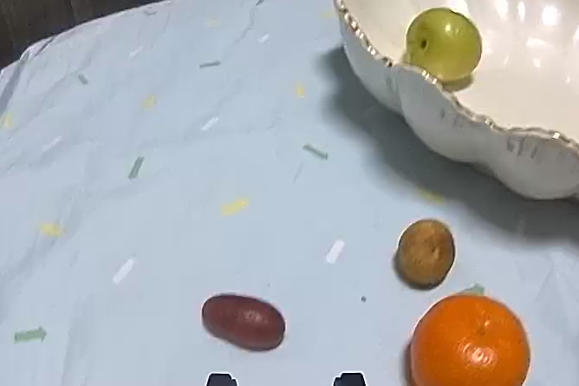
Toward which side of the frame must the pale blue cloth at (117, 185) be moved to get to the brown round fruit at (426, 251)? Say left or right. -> right
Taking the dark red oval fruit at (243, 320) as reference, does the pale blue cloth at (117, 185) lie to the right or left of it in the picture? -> left
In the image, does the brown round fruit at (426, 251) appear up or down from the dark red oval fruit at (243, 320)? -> up
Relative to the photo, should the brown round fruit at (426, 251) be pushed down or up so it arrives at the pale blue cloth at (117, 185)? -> up
